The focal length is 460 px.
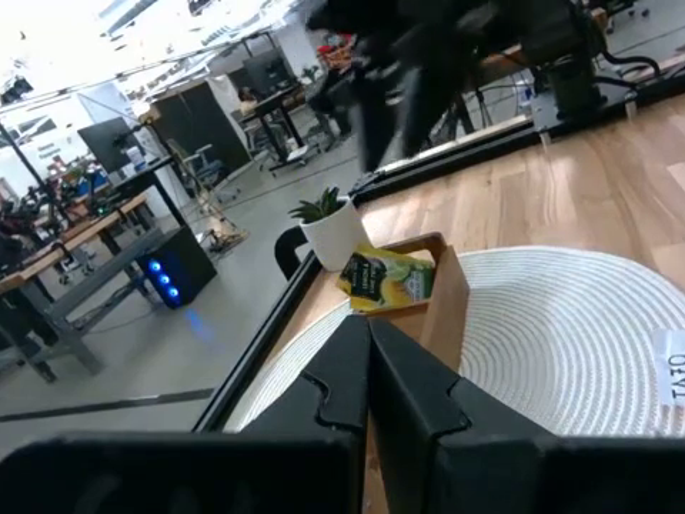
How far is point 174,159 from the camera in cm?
432.9

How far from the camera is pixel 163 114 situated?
446.2 cm

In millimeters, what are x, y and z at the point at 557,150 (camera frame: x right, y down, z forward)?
(294, -145, 637)

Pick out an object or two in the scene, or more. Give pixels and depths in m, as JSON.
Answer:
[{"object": "green-yellow tea sachet", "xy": [388, 276], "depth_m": 0.409}]

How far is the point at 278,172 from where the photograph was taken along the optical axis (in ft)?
16.533

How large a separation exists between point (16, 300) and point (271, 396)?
11.486 feet

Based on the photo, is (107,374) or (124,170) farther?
(124,170)

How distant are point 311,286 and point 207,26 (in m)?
5.343

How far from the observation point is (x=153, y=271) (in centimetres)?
333.3

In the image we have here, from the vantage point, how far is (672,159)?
481 millimetres

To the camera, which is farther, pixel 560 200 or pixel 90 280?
pixel 90 280

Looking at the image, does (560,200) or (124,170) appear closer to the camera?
(560,200)

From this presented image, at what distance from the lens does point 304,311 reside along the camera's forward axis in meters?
0.563

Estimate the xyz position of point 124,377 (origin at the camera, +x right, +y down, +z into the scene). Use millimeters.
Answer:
(-1264, 701, 2635)

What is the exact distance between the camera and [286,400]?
6.5 centimetres

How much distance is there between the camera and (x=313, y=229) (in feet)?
1.952

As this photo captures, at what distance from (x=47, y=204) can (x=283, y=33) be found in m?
3.325

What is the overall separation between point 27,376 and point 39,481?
4.247m
